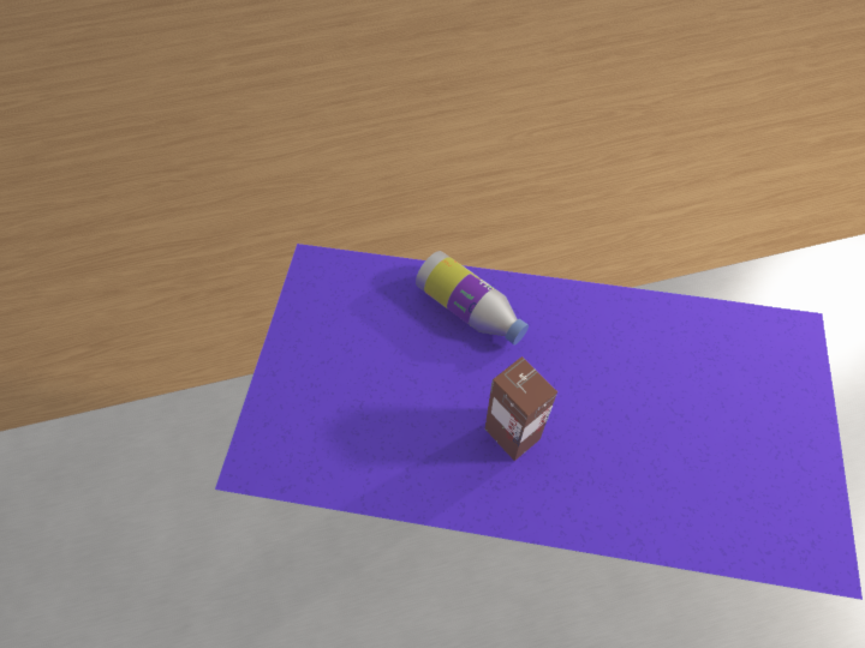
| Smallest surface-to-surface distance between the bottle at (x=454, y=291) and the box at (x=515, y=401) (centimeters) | 7.3 cm |
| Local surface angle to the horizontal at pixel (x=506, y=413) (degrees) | 90° |
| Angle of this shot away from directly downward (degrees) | 30° |
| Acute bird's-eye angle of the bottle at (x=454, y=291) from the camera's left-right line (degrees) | 41° |
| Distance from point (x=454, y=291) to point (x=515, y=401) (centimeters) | 21.1 cm |
